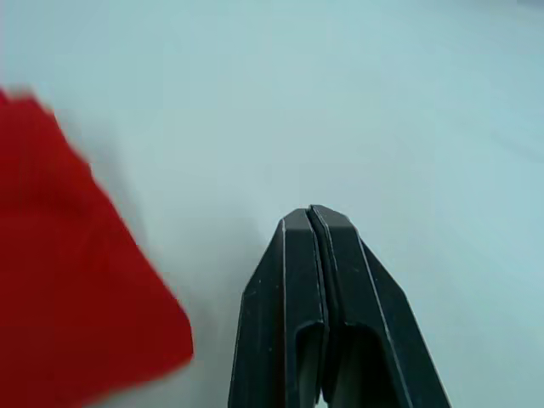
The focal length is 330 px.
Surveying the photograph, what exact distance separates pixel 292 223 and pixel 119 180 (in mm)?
88

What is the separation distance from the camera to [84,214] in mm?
118

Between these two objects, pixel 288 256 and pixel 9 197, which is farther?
pixel 9 197

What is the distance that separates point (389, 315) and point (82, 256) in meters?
0.097

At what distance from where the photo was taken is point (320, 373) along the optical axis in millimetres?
62

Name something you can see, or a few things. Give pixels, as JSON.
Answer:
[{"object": "bright red cloth t-shirt", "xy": [68, 280]}]

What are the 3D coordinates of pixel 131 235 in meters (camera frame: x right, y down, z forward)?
(-0.050, 0.012, 0.117)

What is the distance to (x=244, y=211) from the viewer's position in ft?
0.433

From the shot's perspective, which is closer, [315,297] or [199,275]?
[315,297]

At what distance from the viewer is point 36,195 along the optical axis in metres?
0.118

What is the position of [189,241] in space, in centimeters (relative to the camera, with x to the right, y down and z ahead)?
(-2.9, 1.4, 11.8)

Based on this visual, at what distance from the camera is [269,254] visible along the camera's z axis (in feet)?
0.237

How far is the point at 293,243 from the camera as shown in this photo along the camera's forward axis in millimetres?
69

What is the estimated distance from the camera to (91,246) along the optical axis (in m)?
0.111

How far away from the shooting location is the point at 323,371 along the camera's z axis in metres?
0.062

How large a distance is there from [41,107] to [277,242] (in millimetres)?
132

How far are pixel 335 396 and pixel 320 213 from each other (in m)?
0.039
